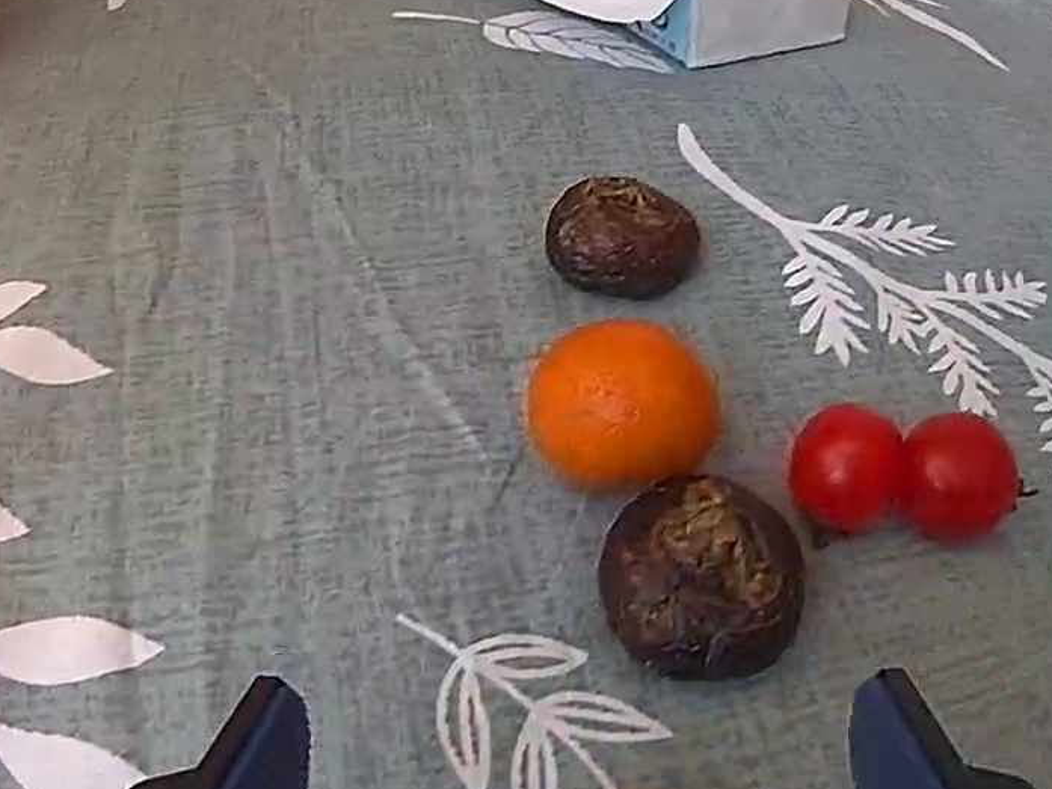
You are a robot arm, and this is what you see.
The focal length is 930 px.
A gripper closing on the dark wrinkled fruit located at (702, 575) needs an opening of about 3.9 centimeters.
